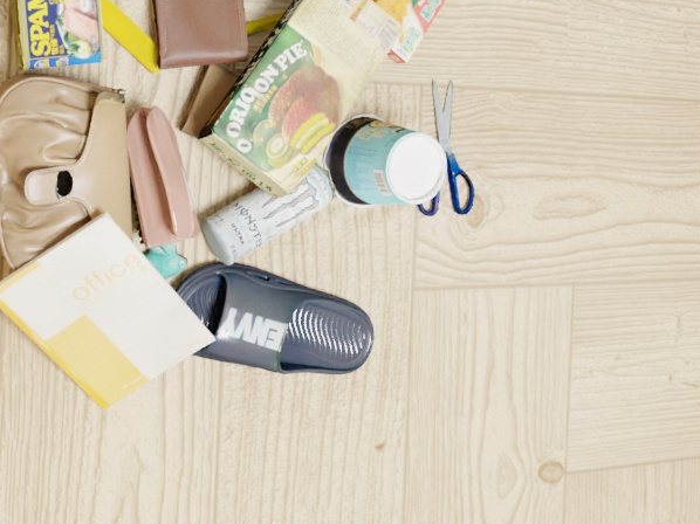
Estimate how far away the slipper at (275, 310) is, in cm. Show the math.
Edge pixels: (176, 292), (373, 329)
Physical size across the view ≈ 22.2 cm
Size in the image = √((373 - 176)² + (329 - 292)²) = 200 px
Focal length ≈ 1070 px
Depth = focal length · physical size / size in the image = 1070 · 22.2 / 200 = 118.8 cm
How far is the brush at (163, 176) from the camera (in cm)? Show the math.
Edge pixels: (146, 108), (171, 243)
Physical size across the view ≈ 14.4 cm
Size in the image = √((171 - 146)² + (243 - 108)²) = 137 px
Depth = focal length · physical size / size in the image = 1070 · 14.4 / 137 = 112.5 cm
